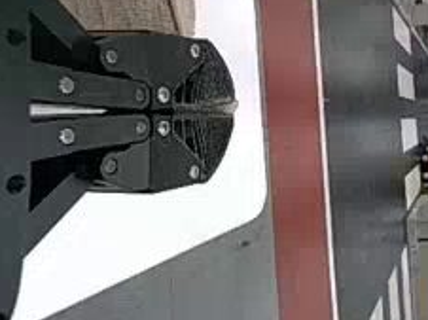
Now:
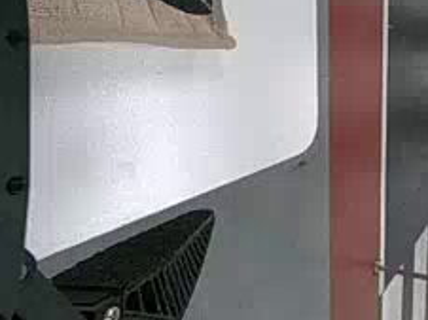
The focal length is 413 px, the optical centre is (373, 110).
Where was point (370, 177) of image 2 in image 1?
[317, 250]
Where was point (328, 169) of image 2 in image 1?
[273, 246]
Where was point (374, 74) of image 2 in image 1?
[313, 146]
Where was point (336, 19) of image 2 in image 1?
[272, 96]
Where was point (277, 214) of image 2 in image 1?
[222, 301]
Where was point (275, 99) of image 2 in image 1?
[228, 170]
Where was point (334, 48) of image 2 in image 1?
[272, 124]
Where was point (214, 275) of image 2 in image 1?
out of view
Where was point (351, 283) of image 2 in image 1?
out of view
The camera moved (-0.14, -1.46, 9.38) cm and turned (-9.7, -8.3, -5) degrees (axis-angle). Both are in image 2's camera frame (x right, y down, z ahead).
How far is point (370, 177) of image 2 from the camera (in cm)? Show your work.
Same point in image 1: (317, 250)
Lens distortion: small
Without the rotation = (317, 250) rotated by (9.7, 8.3, 5) degrees = (370, 172)
Parallax in y = 172 - 177 = -5 px, too small to triangulate
Depth: about 294.9 cm
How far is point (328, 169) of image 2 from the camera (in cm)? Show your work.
Same point in image 1: (273, 246)
Lens distortion: small
Without the rotation = (273, 246) rotated by (9.7, 8.3, 5) degrees = (329, 164)
Parallax in y = 164 - 169 = -5 px, too small to triangulate
Depth: about 233.9 cm
